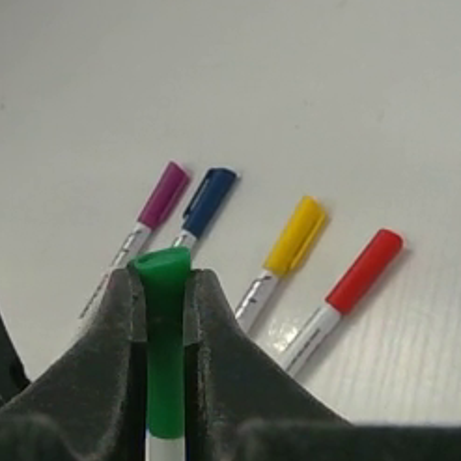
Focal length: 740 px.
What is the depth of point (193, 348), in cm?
10.2
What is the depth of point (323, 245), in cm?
34.6
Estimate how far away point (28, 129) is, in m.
0.572
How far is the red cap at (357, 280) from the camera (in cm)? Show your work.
Actual span ≈ 4.2 cm
Edge pixels: (335, 309), (395, 233)
Span in pixels = √((395 - 335)² + (309 - 233)²) = 97 px
Distance from the camera = focal length × actual span / span in pixels = 740 × 4.2 / 97 = 32.0 cm
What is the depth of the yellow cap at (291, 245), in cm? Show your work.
Actual span ≈ 4.0 cm
Edge pixels: (276, 272), (318, 202)
Span in pixels = √((318 - 276)² + (272 - 202)²) = 82 px
Distance from the camera = focal length × actual span / span in pixels = 740 × 4.0 / 82 = 36.1 cm
